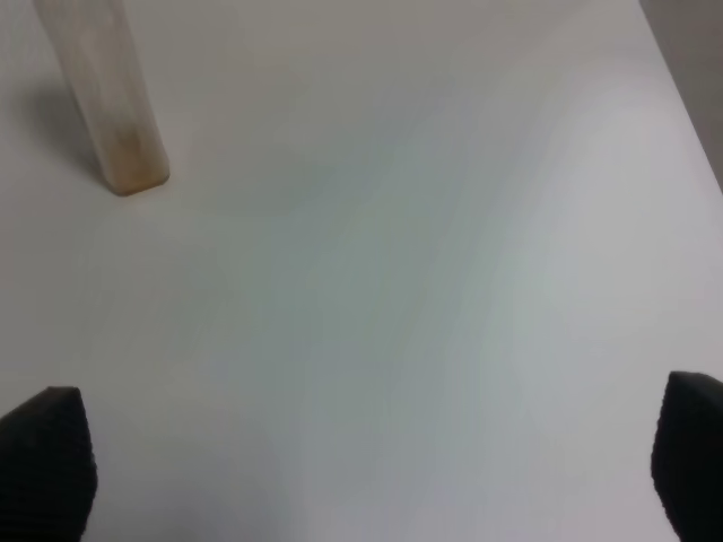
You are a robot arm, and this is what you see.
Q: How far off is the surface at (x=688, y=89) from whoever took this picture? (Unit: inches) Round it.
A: About 22 inches.
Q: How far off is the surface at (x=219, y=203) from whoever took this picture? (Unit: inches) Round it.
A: About 16 inches.
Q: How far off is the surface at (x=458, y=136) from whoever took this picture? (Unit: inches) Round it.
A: About 18 inches.
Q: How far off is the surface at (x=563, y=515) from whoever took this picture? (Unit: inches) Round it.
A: About 12 inches.
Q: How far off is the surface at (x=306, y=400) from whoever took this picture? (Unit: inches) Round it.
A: About 13 inches.
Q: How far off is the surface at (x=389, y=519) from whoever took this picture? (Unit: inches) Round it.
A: About 12 inches.
